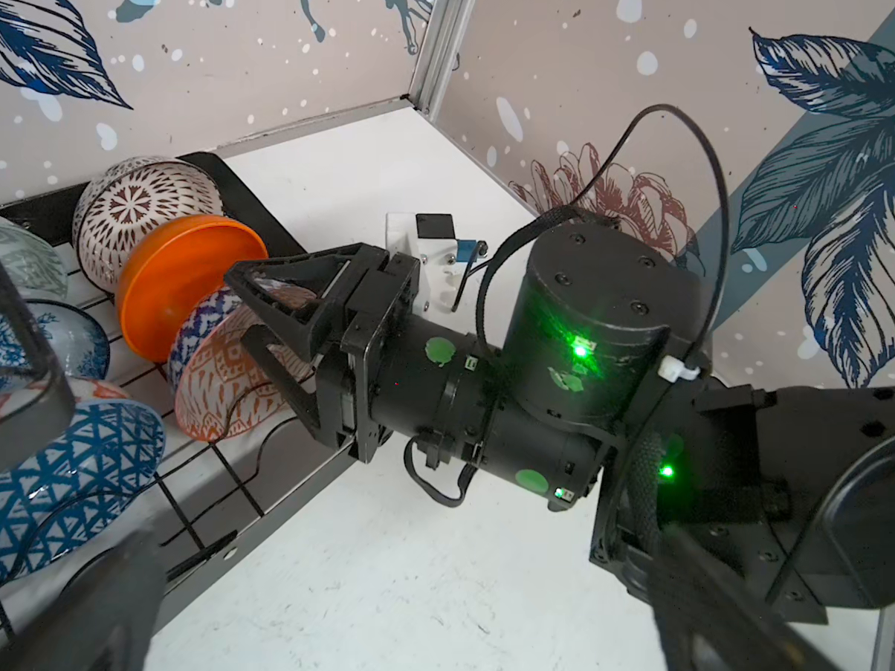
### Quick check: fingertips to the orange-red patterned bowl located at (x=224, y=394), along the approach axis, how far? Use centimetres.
I'd say 20.1 cm.

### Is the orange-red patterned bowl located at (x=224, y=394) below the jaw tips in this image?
No.

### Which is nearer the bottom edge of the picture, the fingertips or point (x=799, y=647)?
Point (x=799, y=647) is closer to the bottom edge than the fingertips.

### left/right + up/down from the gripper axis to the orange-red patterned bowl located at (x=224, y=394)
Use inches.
Shift 4.5 in to the left and 5.2 in down.

